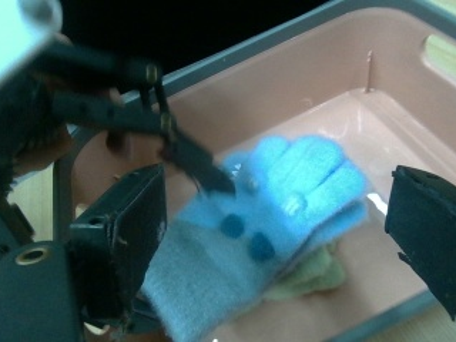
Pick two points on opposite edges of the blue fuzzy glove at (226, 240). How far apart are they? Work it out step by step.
Real size ≈ 12.1 cm
Edges: (150, 299), (341, 153)
Size in the image = √((341 − 150)² + (299 − 153)²) = 240 px
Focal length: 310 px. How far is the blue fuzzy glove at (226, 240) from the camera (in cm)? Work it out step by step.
Distance from the camera = focal length × real size / size in the image = 310 × 12.1 / 240 = 15.6 cm
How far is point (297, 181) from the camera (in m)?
0.167
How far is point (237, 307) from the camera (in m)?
0.147
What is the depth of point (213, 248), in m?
0.161
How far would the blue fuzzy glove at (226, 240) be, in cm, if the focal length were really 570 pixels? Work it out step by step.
Distance from the camera = focal length × real size / size in the image = 570 × 12.1 / 240 = 28.7 cm
